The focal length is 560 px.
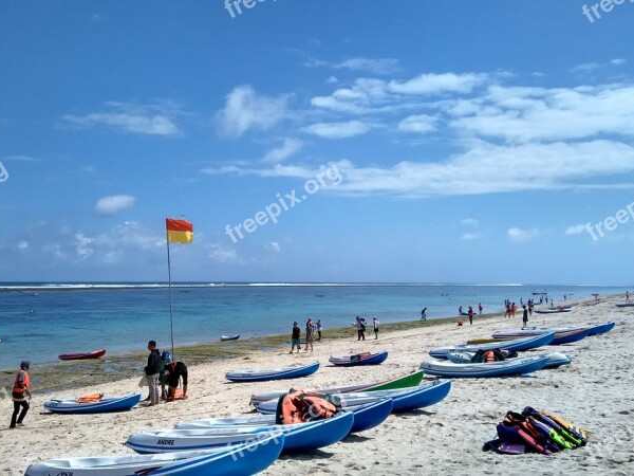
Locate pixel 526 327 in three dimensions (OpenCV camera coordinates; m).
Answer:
(13.50, 5.77, 36.07)

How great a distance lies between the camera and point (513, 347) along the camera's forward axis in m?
21.3

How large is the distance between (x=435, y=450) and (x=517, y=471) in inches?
61.4

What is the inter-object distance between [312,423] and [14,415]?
9.11 m

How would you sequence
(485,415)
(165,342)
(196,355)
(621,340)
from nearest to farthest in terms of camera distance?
(485,415)
(621,340)
(196,355)
(165,342)

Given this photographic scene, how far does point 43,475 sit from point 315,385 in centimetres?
1027

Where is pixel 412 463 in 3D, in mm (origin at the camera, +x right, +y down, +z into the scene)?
(1469, 3473, 8591)

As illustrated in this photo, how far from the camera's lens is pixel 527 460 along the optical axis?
8.34 m

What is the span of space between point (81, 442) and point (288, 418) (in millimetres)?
5037

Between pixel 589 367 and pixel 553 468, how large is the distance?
32.6 ft

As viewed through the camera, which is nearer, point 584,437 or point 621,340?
point 584,437

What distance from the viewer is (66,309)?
260 ft

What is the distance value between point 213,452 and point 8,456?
615cm

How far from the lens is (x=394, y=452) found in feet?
30.1

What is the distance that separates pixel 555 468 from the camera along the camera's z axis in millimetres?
7969

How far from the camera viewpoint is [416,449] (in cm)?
931

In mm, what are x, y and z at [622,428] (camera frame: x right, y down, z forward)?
(5395, 3370, 9894)

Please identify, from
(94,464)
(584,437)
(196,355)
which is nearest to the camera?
(94,464)

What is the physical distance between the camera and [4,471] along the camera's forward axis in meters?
9.95

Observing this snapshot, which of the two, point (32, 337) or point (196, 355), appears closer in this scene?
point (196, 355)

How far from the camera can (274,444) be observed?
306 inches

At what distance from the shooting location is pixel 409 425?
1072 centimetres

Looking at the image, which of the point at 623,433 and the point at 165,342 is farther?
the point at 165,342
